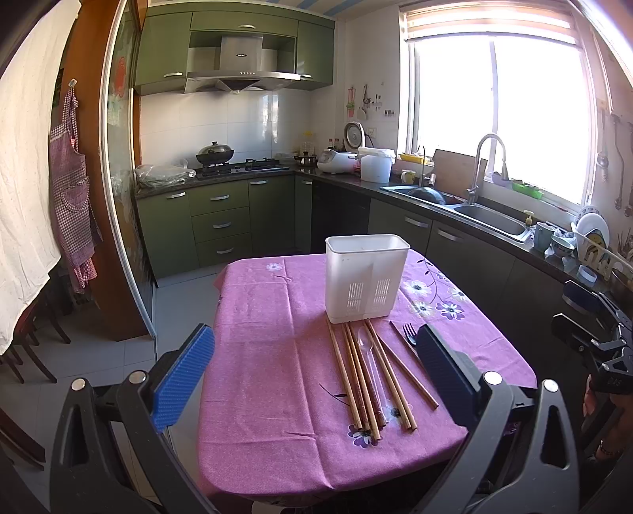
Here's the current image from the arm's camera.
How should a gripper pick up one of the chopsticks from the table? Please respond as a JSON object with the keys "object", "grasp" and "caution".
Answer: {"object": "chopstick", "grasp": "Close the jaws gently across the thin shaft near its middle.", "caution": "Avoid pressing into the tablecloth or disturbing the neighbouring utensils."}
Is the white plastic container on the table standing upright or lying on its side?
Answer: The white plastic container is standing upright.
What's the z-distance of the white slotted utensil holder near <366, 277> from the camera? Measure in inches.
Answer: 16.3 inches
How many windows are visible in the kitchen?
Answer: There is one window visible in the kitchen.
Can you estimate how far the spot near <408, 334> is from the purple flowered tablecloth near <277, 376>? Measure in inches.
Answer: 10.1 inches
